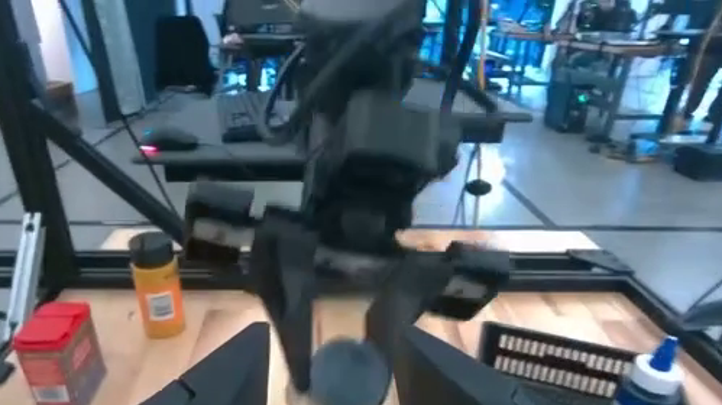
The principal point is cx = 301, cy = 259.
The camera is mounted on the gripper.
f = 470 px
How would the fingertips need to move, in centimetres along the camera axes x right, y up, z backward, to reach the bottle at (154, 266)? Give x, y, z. -15.8, 1.2, -37.3
